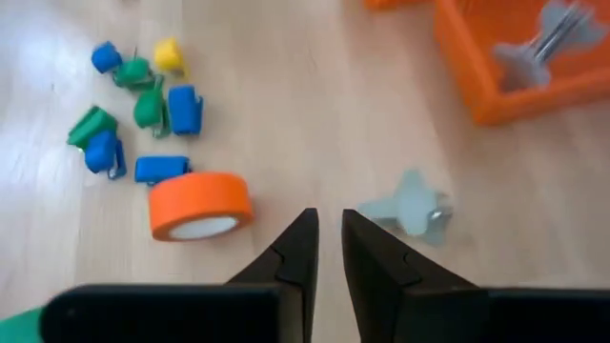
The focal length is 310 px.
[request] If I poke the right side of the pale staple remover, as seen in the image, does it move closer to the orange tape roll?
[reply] yes
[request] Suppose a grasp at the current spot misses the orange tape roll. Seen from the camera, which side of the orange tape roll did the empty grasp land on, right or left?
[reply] right
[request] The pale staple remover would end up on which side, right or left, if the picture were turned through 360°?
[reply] right
